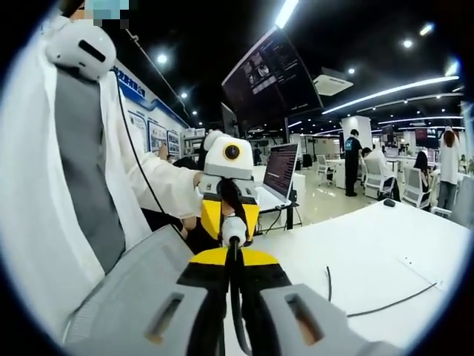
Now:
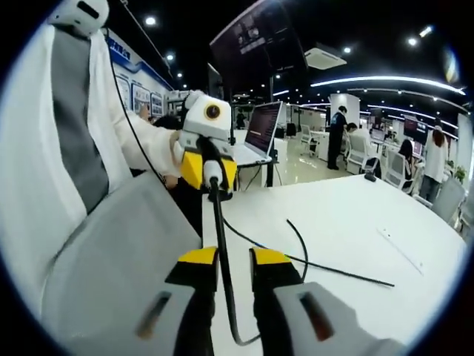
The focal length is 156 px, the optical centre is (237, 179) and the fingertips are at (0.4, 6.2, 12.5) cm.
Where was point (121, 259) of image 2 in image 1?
[140, 313]
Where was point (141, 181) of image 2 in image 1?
[159, 237]
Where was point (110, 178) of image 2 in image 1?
[127, 236]
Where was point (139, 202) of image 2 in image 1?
[158, 258]
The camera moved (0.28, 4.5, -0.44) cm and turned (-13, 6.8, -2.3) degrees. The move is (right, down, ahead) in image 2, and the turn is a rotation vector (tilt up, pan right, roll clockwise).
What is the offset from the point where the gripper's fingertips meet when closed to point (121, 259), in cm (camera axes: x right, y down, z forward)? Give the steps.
In image 1: (140, 313)
Lens distortion: too large to triangulate
Depth: about 16.0 cm
Right of the camera: about -17.2 cm
Down from the camera: about 12.0 cm
Offset = (right, down, depth) - fingertips = (-17.2, 12.0, 16.0) - (0.4, 6.2, 12.5) = (-17.6, 5.8, 3.5) cm
Between the fingers? no
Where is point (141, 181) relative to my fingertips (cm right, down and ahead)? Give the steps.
In image 1: (159, 237)
Lens distortion: too large to triangulate
Depth: about 28.1 cm
Right of the camera: about -20.0 cm
Down from the camera: about 0.5 cm
Offset = (right, down, depth) - fingertips = (-20.0, 0.5, 28.1) - (0.4, 6.2, 12.5) = (-20.4, -5.7, 15.6) cm
Between the fingers? no
